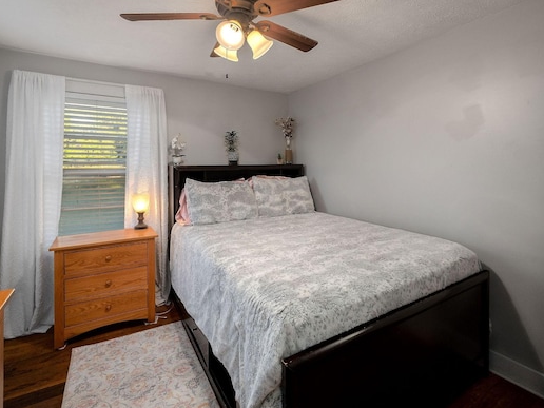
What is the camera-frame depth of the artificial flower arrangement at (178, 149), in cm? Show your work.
Edges: (177, 134), (177, 165)
Actual size parallel to the image plane: about 33.5 cm
Apparent size = 165 - 134 = 31 px
Focal length: about 280 px
Distance = focal length * actual size / apparent size = 280 * 33.5 / 31 = 302.6 cm
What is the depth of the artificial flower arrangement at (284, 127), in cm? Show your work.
Edges: (285, 117), (285, 137)
Actual size parallel to the image plane: about 27.5 cm
Apparent size = 137 - 117 = 20 px
Distance = focal length * actual size / apparent size = 280 * 27.5 / 20 = 385.0 cm
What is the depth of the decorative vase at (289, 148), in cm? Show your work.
Edges: (288, 136), (288, 163)
Actual size parallel to the image plane: about 36.8 cm
Apparent size = 163 - 136 = 27 px
Distance = focal length * actual size / apparent size = 280 * 36.8 / 27 = 381.6 cm
